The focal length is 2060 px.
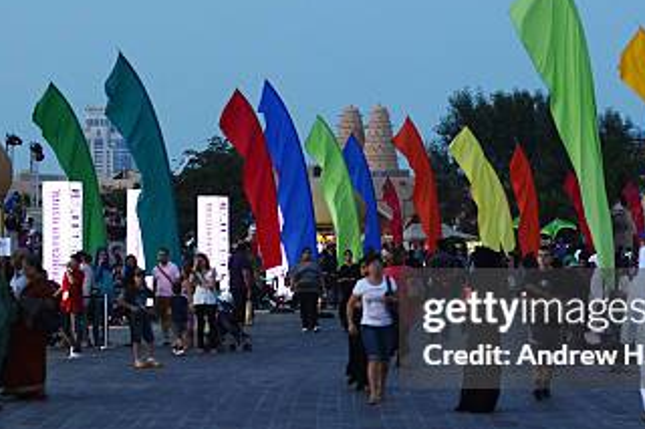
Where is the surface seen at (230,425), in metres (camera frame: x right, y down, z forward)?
(-0.75, 1.74, 16.96)

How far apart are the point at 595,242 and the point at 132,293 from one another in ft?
24.0

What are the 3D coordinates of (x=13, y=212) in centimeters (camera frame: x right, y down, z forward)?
(-913, -6, 6067)

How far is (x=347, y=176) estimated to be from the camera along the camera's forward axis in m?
48.3

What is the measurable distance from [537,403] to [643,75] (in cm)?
821

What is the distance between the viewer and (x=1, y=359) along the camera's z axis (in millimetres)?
19780

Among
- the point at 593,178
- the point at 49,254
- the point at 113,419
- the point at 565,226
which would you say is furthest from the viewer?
the point at 565,226

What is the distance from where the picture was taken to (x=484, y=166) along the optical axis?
5203 cm

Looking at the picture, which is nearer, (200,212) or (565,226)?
(200,212)

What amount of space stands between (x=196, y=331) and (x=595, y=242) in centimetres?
1142

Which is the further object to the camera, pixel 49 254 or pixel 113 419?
pixel 49 254

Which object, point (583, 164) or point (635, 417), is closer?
point (635, 417)

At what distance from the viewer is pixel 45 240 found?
35.3 m

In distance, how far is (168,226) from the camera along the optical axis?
3475cm

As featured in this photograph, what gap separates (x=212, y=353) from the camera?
100 feet

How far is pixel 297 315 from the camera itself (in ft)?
160

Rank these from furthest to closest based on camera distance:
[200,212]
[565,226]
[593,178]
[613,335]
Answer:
1. [565,226]
2. [200,212]
3. [613,335]
4. [593,178]

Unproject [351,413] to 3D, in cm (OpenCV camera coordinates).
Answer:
(26, 178, 1843)

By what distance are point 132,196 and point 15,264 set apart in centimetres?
1391

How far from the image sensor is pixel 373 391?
19.7 meters

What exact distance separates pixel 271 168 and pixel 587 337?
17.9m

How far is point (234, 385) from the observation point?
22587 millimetres

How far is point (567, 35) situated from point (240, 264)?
13.0 meters
